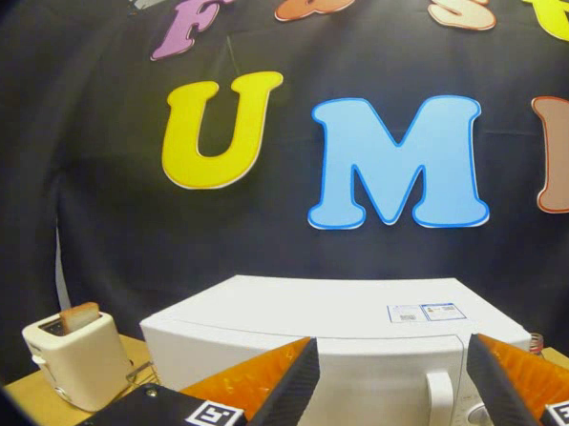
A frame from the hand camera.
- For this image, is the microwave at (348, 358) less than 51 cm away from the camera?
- yes
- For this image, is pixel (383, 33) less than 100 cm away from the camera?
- yes
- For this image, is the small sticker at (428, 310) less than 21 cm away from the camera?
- no
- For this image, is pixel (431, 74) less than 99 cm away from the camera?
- yes
